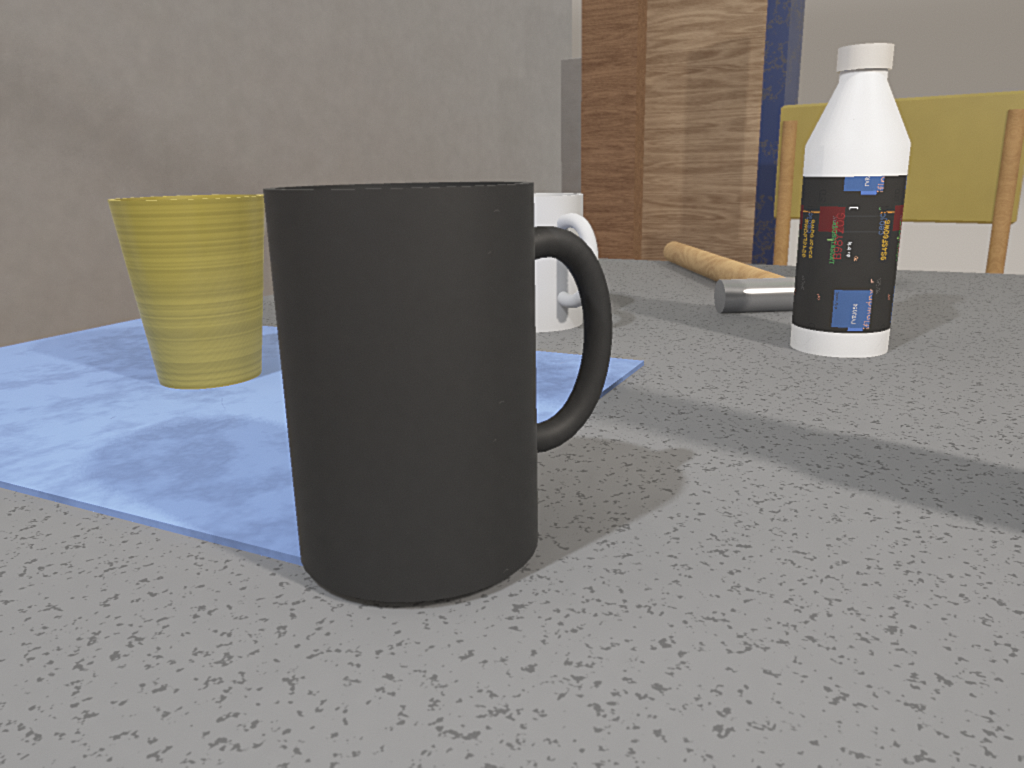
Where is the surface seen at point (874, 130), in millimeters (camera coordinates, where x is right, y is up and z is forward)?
(206, 144, 445)

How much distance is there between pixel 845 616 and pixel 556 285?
15.10 inches

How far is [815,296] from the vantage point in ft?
1.57

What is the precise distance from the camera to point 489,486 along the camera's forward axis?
0.21 m

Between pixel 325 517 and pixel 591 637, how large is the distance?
0.255ft

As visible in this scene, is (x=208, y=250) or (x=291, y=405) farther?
(x=208, y=250)

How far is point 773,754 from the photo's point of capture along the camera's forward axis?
0.16 metres

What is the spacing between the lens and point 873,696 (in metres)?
0.18

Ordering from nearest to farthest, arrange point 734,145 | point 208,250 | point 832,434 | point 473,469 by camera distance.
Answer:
point 473,469, point 832,434, point 208,250, point 734,145

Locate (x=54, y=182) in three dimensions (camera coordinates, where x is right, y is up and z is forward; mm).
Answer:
(-1668, 734, 2855)

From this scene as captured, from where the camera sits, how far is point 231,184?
11.202ft

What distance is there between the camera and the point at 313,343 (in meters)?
0.20

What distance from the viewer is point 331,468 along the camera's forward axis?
0.681ft

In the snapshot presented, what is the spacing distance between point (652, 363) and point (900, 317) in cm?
24.5

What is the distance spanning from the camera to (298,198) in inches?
7.50

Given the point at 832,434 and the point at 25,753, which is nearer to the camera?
the point at 25,753

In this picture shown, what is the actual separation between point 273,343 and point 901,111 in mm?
1320
